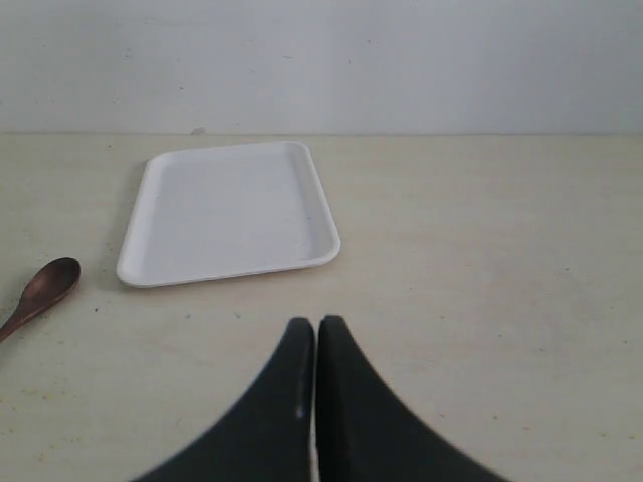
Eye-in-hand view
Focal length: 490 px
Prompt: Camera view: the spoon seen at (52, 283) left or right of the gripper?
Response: left

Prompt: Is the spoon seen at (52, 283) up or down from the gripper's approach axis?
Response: down

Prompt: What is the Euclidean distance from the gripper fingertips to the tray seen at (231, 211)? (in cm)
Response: 41.2

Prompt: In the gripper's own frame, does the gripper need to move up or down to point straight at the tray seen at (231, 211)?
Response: down

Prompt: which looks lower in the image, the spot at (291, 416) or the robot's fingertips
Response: the spot at (291, 416)

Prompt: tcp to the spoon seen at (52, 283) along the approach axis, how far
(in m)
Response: 0.271

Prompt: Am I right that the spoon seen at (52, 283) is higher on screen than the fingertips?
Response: yes

